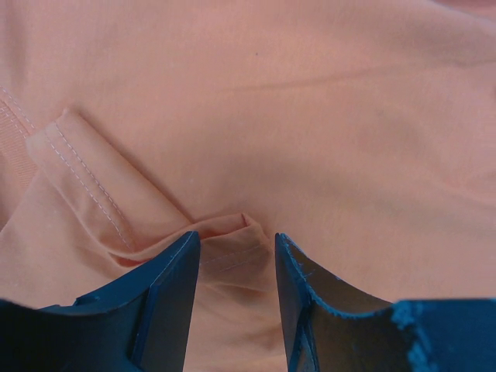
The orange cloth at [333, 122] lies ahead of the gripper tips, along the gripper axis, by 2.1 inches.
Lining my fingers up with the orange cloth takes a sideways move of 2.0 inches to the right.
